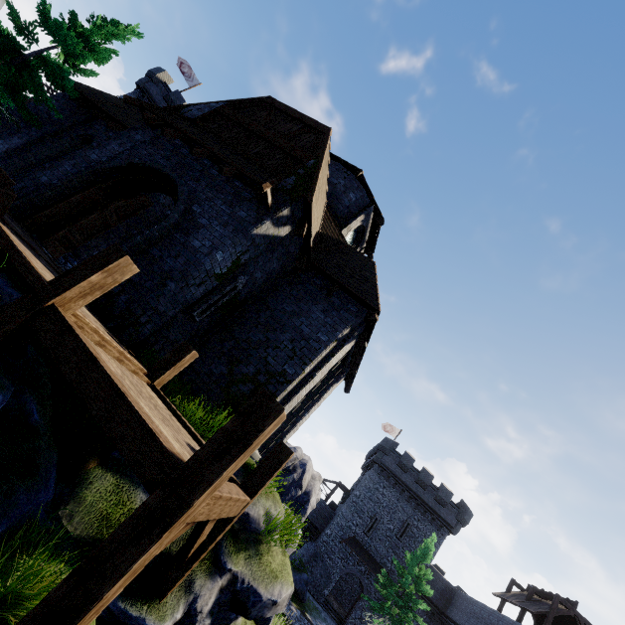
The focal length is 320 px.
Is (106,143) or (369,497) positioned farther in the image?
(369,497)

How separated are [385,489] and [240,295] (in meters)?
35.1

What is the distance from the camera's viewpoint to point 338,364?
1218cm

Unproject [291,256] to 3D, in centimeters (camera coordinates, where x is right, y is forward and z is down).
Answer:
(-71, 1094, -191)

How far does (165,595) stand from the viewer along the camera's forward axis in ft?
15.6

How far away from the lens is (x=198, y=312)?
8.77m

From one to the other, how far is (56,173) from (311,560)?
3832 cm

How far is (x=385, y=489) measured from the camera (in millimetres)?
36238

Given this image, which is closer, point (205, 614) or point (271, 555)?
point (205, 614)

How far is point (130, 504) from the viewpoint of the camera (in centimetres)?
511

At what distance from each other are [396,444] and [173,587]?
37.6m

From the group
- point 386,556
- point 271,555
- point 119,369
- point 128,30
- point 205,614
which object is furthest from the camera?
point 386,556

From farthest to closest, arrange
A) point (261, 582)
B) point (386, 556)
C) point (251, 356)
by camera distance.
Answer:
1. point (386, 556)
2. point (251, 356)
3. point (261, 582)

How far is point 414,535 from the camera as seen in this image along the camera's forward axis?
3402 cm

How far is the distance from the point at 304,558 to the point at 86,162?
37.8 meters

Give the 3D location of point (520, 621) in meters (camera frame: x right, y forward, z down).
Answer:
(16.40, 24.89, 24.39)

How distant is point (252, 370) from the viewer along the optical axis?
9447 mm

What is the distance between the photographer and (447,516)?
3457 centimetres

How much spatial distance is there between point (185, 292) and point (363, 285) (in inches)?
233

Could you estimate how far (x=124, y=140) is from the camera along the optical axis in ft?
33.3

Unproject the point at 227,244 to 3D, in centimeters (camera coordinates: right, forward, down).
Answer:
(-212, 794, -168)

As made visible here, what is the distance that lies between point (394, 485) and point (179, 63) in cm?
5305

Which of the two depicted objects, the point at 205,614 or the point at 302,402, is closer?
the point at 205,614
